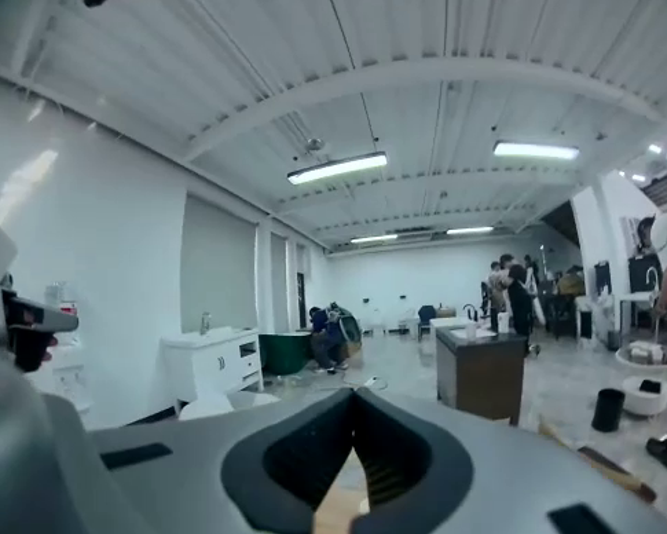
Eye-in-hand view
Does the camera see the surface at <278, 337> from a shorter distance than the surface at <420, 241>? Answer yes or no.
yes
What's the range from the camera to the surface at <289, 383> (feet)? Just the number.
8.3
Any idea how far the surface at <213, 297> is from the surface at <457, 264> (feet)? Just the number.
15.3
